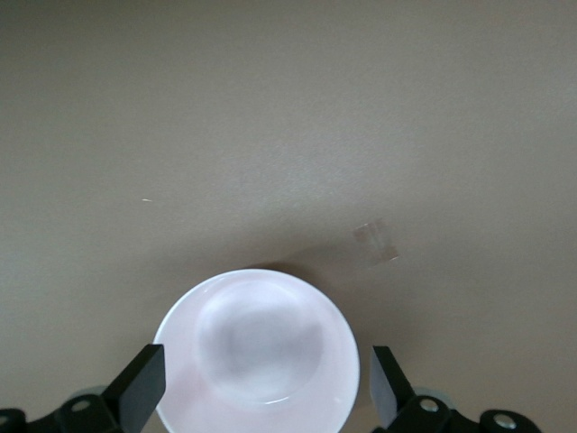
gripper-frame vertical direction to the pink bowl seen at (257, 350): down
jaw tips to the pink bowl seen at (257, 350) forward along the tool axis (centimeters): 7
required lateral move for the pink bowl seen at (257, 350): left
